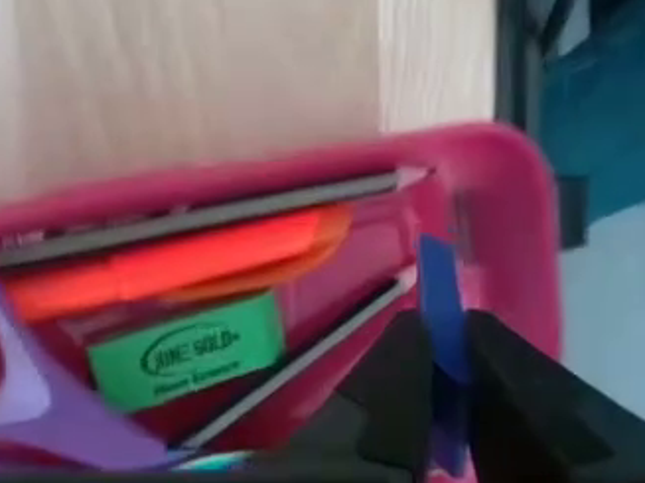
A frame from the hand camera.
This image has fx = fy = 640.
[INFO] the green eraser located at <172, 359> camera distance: 16.2 centimeters
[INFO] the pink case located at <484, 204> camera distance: 19.2 centimeters
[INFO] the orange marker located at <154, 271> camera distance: 15.3 centimeters
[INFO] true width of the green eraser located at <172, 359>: 2.0 centimeters
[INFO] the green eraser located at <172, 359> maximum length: 4.7 centimeters
